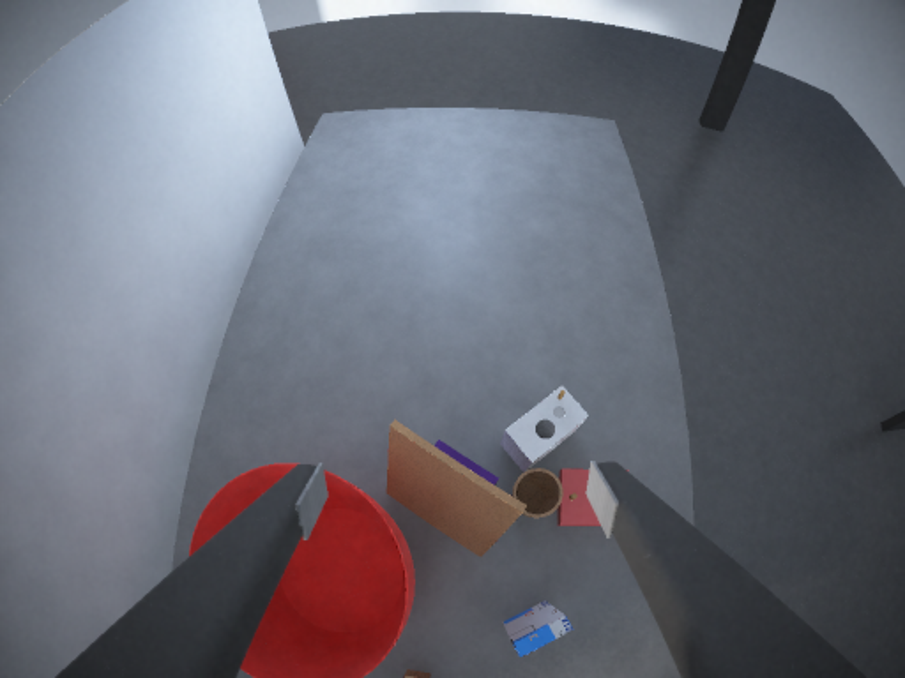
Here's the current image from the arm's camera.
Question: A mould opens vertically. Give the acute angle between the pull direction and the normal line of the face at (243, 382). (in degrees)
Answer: 0°.

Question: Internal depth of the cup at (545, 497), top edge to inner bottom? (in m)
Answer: 0.06 meters.

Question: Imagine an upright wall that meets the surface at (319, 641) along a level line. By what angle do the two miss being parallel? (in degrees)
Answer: 18°.

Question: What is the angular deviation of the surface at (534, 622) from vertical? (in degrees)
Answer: 1°.

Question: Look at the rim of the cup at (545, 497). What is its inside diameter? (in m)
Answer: 0.05 meters.

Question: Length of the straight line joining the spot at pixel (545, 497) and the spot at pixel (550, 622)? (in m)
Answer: 0.18 meters.

